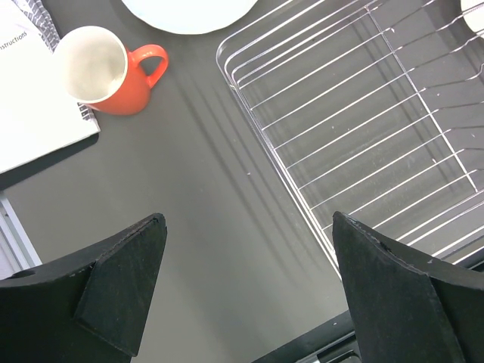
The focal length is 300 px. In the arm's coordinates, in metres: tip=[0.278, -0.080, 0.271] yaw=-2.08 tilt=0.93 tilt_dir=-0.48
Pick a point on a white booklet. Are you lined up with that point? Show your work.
White booklet: pixel (30, 106)
Going straight down, the gripper lands at: (258, 208)
Offset right in the image ≈ -0.316 m
Offset up in the image ≈ 0.141 m
Image right, in the arm's axes = (cos(yaw), sin(yaw)) = (cos(-2.08), sin(-2.08)) = (-0.487, -0.873)
Image up, in the arm's axes = (-sin(yaw), cos(yaw)) = (0.873, -0.487)
Move = offset right × image right + offset up × image up = -0.316 × (-0.487, -0.873) + 0.141 × (0.873, -0.487) = (0.277, 0.207) m
New position = tip + move = (0.278, -0.080) + (0.277, 0.207) = (0.555, 0.127) m
Length of the move = √(0.277² + 0.207²) = 0.346 m
Lined up (within 0.02 m)? 0.346 ≥ 0.02, so no
